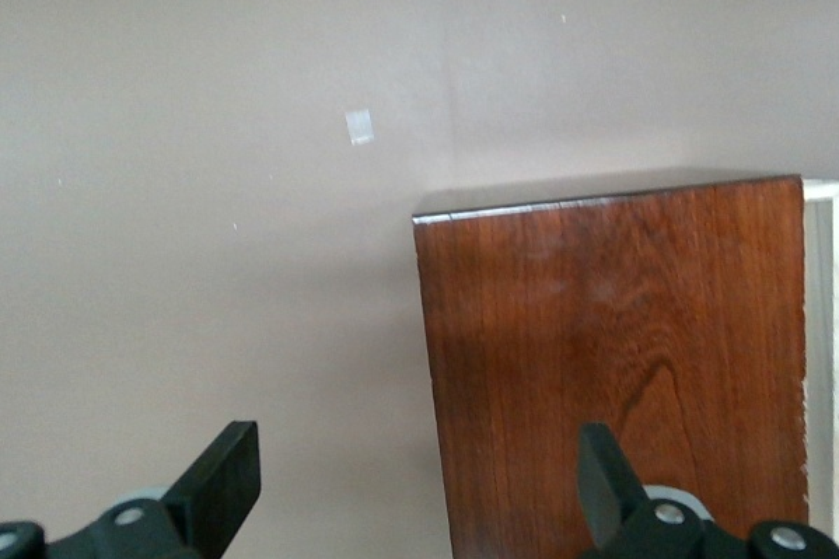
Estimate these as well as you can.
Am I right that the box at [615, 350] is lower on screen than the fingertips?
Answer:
No.
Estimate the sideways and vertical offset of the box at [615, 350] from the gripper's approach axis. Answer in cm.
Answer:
Go 12.0 cm right and 3.7 cm down.
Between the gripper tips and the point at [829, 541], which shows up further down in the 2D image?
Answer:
The point at [829, 541] is further down in the 2D image.
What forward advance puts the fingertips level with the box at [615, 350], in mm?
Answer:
198 mm in the pointing direction.
